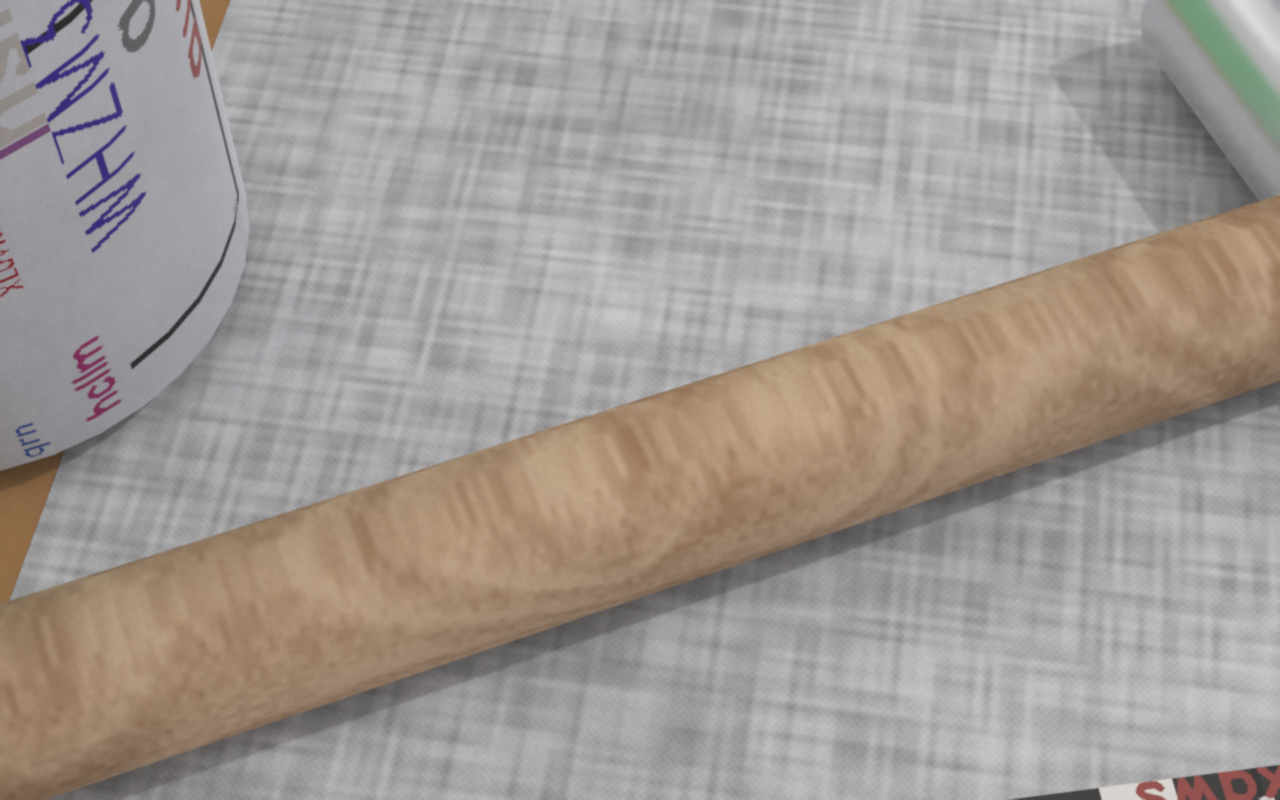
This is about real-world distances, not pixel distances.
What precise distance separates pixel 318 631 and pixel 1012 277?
12.1 cm

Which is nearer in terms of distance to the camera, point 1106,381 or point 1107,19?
point 1106,381

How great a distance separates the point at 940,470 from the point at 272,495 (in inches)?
3.65

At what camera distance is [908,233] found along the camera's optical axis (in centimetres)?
33.0

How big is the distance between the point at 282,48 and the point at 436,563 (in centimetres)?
12.0

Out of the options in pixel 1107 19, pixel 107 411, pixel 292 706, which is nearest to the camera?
pixel 292 706

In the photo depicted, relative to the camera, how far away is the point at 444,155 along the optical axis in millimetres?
341

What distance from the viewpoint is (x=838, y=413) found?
0.281 metres

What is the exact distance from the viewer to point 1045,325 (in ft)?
0.944

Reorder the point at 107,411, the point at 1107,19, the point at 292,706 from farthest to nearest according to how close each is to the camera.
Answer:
the point at 1107,19 → the point at 107,411 → the point at 292,706

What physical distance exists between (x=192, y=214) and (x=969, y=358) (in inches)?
4.19

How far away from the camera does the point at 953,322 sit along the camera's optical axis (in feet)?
0.947

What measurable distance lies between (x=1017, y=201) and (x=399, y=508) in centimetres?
11.6

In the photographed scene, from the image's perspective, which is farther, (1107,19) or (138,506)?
(1107,19)

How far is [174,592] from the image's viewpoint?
26.5 cm

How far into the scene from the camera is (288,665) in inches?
10.49

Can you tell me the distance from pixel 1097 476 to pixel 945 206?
5.3cm

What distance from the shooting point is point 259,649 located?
10.43 inches

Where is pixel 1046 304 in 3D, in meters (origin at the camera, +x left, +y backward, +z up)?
(-0.054, -0.290, 0.013)

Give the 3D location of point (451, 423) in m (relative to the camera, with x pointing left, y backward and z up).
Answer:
(0.027, -0.311, -0.003)

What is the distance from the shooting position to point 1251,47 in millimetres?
319

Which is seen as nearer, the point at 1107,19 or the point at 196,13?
the point at 196,13

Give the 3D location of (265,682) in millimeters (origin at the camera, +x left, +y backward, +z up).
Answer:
(46, -266, -35)
